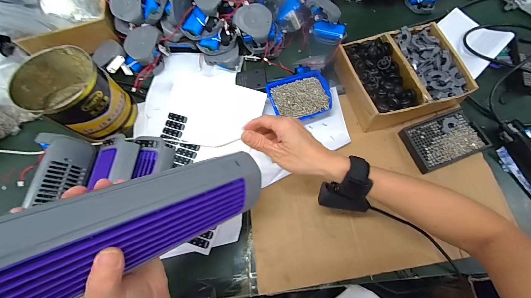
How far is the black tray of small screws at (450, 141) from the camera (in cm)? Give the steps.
Opposite edges: (409, 153), (476, 126)
True span ≈ 13.7 cm
Apparent span = √((476 - 409)² + (153 - 126)²) = 72 px
Focal length ≈ 250 px
Depth = focal length × true span / apparent span = 250 × 13.7 / 72 = 47.6 cm
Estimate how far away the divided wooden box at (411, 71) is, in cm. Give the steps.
Opposite edges: (345, 92), (462, 61)
True span ≈ 23.7 cm
Apparent span = √((462 - 345)² + (92 - 61)²) = 121 px
Depth = focal length × true span / apparent span = 250 × 23.7 / 121 = 49.0 cm
